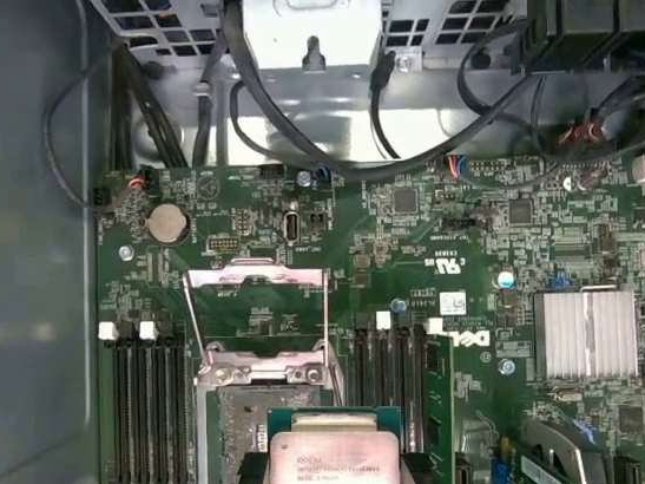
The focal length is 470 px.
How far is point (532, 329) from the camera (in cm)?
23.5
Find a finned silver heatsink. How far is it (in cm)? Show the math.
Pixel: (586, 331)
Edge pixels: (537, 336), (636, 332)
Size in the image = √((636 − 537)² + (336 − 332)²) = 99 px
Real size ≈ 4.6 cm
Distance from the camera = focal length × real size ÷ size in the image = 470 × 4.6 ÷ 99 = 21.8 cm
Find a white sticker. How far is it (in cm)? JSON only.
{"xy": [453, 301], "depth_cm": 23.7}
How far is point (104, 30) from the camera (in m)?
0.25
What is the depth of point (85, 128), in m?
0.24
